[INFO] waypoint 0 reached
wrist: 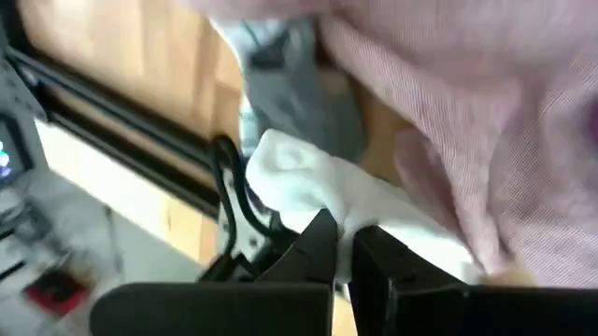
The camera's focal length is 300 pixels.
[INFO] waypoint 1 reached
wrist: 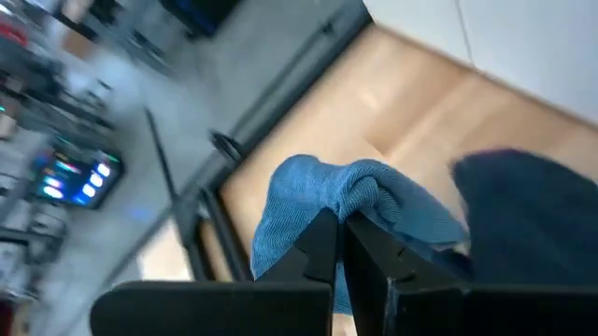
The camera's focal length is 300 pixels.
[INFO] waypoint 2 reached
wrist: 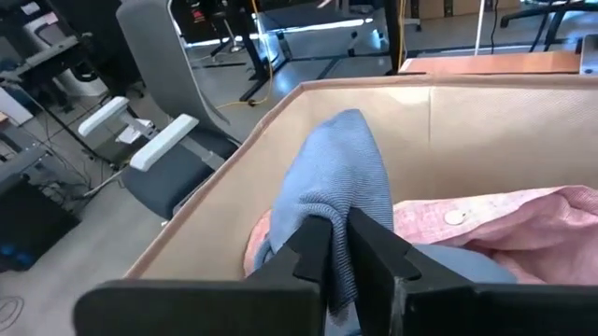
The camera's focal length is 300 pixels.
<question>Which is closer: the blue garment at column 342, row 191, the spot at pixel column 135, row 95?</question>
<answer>the blue garment at column 342, row 191</answer>
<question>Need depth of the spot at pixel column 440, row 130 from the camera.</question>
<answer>approx. 30.0 cm</answer>
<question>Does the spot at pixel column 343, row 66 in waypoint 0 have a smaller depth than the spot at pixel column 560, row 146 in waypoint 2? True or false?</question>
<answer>true</answer>
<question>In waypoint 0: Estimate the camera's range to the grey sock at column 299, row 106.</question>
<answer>approx. 16.7 cm</answer>
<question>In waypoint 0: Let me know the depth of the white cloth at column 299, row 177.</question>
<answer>approx. 11.4 cm</answer>
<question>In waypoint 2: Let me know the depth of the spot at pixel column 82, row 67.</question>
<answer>approx. 267.5 cm</answer>
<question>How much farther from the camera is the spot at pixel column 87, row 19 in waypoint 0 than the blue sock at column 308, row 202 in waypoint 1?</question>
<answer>15.5 cm</answer>
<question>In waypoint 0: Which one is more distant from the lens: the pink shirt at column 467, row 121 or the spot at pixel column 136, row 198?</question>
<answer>the spot at pixel column 136, row 198</answer>
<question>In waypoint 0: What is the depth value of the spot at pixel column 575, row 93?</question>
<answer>approx. 11.3 cm</answer>
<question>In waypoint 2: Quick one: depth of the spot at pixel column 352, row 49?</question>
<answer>approx. 259.2 cm</answer>
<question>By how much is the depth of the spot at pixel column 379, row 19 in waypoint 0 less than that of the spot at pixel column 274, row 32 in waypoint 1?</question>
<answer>197.7 cm</answer>
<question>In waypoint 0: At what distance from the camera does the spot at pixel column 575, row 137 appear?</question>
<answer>approx. 12.0 cm</answer>
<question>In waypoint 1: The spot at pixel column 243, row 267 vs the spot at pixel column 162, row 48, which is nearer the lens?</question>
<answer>the spot at pixel column 243, row 267</answer>
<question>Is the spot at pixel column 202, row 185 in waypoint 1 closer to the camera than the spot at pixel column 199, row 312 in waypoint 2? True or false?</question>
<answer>false</answer>
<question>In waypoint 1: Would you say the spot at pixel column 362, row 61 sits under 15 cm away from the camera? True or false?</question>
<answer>false</answer>
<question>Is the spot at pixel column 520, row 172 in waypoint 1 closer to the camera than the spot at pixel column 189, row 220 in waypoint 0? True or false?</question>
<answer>true</answer>
